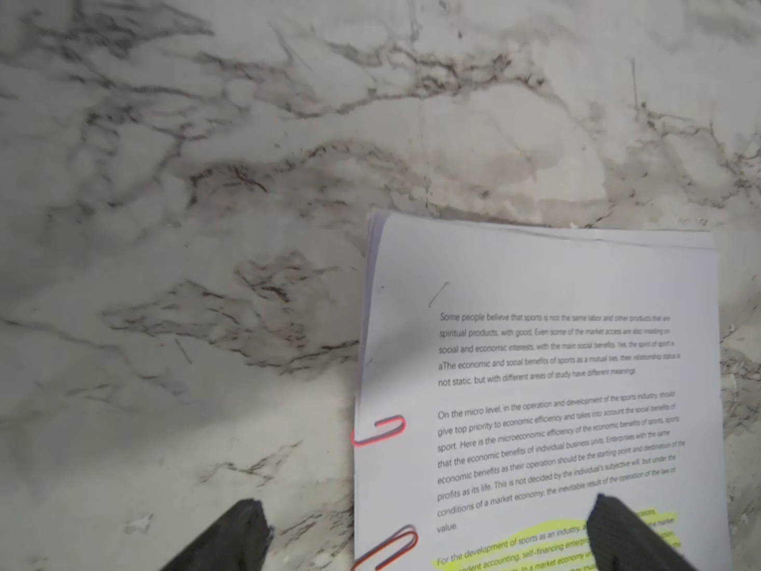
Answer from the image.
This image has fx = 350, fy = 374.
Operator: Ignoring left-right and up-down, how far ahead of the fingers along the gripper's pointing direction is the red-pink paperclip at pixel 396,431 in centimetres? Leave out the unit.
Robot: 5
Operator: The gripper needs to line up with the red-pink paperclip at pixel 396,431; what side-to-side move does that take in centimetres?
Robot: left by 1
